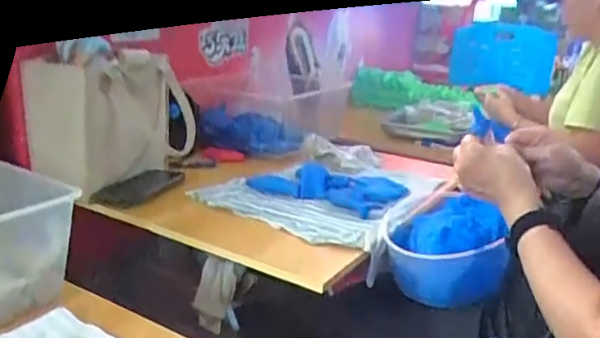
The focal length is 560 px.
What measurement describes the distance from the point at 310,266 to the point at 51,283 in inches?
14.10

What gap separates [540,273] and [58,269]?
1.887ft

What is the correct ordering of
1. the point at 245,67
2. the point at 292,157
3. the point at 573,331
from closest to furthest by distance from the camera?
the point at 573,331 < the point at 292,157 < the point at 245,67

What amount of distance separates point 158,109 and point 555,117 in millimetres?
977

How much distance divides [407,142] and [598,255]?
3.050 feet

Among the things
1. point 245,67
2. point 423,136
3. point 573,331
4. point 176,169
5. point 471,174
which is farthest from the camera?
point 423,136

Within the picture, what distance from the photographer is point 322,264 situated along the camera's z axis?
83.4 centimetres

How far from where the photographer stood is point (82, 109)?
0.880m

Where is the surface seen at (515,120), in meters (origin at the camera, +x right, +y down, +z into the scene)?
(0.536, -0.121, 1.405)

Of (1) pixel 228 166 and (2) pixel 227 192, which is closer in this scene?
(2) pixel 227 192

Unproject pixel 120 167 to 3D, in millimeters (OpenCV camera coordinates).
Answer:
(-301, -2, 947)

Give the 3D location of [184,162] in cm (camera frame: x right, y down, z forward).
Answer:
(-21.8, -1.2, 106.7)

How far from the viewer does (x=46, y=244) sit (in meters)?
0.702

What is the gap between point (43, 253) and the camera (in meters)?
0.703

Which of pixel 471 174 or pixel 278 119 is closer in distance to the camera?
pixel 471 174

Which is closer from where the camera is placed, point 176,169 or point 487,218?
point 487,218

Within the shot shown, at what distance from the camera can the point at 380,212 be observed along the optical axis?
914mm

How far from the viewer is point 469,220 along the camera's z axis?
834 mm

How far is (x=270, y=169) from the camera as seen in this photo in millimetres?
1239

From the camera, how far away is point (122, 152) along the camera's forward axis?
94.4 cm

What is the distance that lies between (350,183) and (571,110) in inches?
25.17

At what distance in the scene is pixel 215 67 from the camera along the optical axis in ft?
4.391

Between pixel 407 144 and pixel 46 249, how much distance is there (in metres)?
1.034
